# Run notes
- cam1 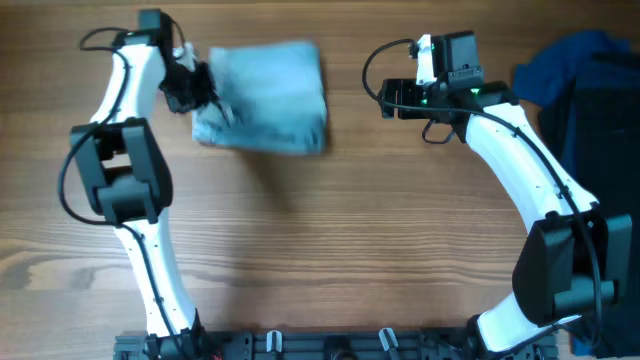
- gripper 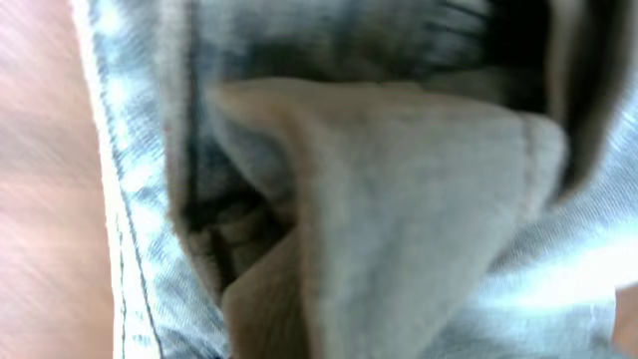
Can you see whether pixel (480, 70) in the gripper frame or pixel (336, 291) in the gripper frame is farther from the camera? Pixel (480, 70) in the gripper frame.
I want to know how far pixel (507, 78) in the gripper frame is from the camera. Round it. 5 inches.
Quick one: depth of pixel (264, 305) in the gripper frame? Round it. 3 inches.
